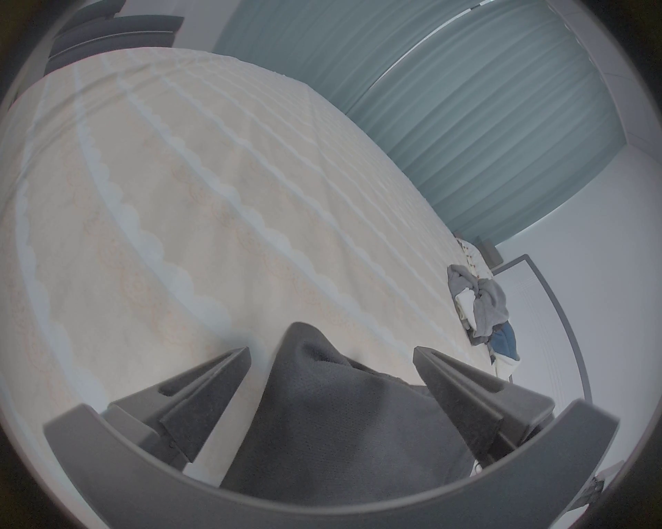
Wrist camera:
The point at (x=339, y=245) lies at roughly 8 inches from the camera.
The depth at the point at (x=190, y=339) is 3 inches.
From where the picture was taken, the point at (x=272, y=248) is about 5 inches away.
The distance from the point at (x=281, y=245) to the point at (x=293, y=187) is 3 inches.
Seen from the camera, the point at (x=238, y=224) lies at a depth of 5 inches.
The range from the camera to the point at (x=472, y=185) is 43 inches.
The range from the camera to the point at (x=281, y=245) is 6 inches.
The depth of the point at (x=293, y=187) is 8 inches.
